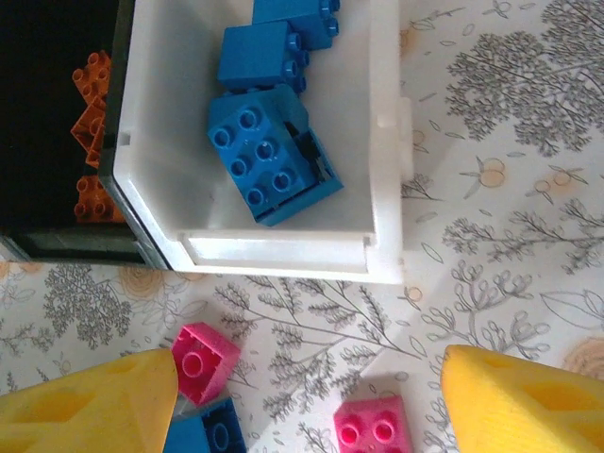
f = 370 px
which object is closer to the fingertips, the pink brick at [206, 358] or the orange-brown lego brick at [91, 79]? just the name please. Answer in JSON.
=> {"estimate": "pink brick"}
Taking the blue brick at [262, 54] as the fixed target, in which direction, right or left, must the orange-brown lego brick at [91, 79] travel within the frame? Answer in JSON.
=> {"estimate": "right"}
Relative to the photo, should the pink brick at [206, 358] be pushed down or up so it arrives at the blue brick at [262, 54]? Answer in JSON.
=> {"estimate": "up"}
